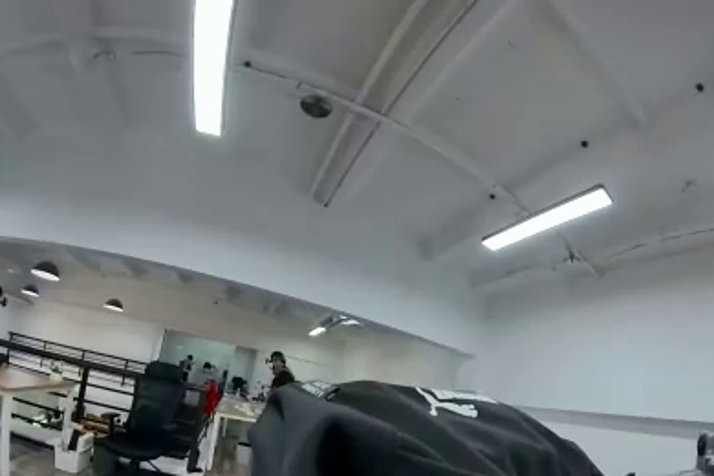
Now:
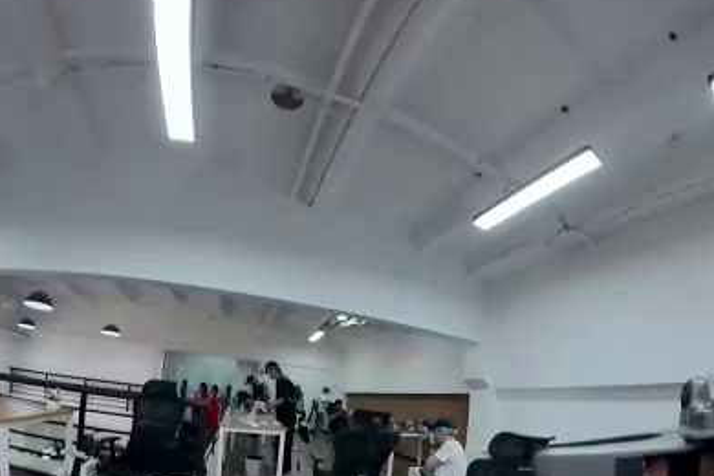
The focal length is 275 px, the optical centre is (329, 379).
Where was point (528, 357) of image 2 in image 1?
[519, 377]
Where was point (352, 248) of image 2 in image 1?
[361, 252]
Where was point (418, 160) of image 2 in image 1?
[436, 174]
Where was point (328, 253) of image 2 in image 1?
[338, 255]
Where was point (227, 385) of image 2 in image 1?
[224, 370]
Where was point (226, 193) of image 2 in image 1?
[244, 184]
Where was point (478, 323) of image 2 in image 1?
[476, 337]
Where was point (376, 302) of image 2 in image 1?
[379, 307]
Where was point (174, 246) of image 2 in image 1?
[188, 232]
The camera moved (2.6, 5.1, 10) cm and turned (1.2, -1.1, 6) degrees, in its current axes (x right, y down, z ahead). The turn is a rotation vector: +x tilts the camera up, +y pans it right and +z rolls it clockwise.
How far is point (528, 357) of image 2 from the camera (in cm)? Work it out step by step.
In image 1: (519, 377)
Lens distortion: too large to triangulate
Depth ≈ 317.8 cm
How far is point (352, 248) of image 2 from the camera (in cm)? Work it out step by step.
In image 1: (361, 252)
Lens distortion: too large to triangulate
Depth ≈ 321.2 cm
